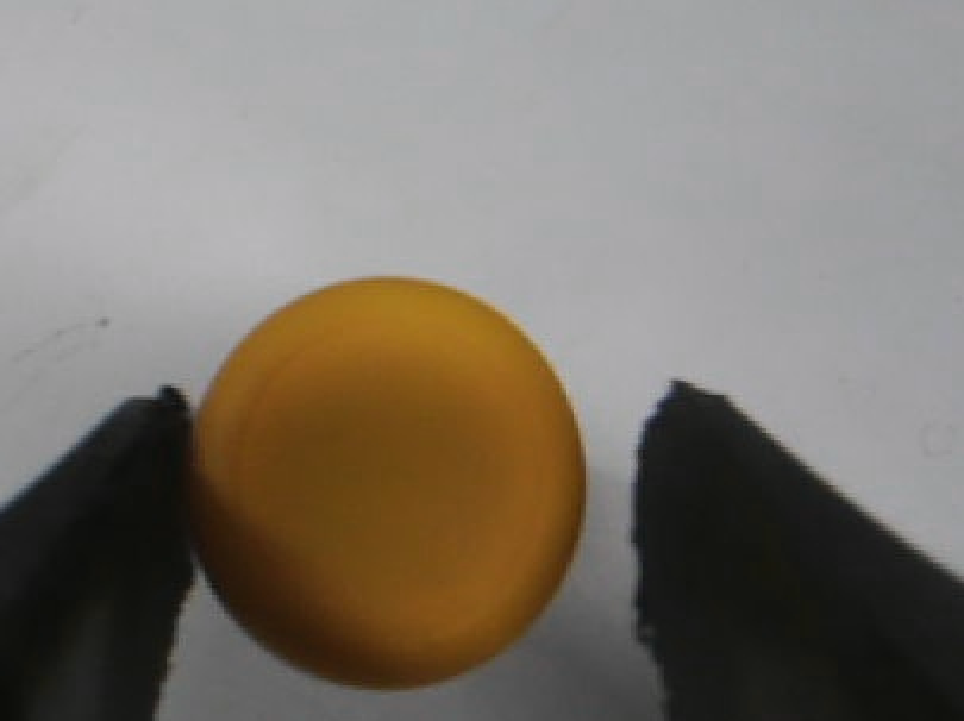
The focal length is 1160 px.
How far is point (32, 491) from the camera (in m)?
0.099
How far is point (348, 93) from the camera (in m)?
0.199
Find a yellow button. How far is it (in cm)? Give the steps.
Position in the image: (389, 453)
Endpoints: (387, 279), (387, 686)
Apparent size = 686 − 279 = 407 px
Real size ≈ 3.8 cm
Depth = focal length × real size ÷ apparent size = 1160 × 3.8 ÷ 407 = 10.8 cm
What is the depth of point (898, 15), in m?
0.213
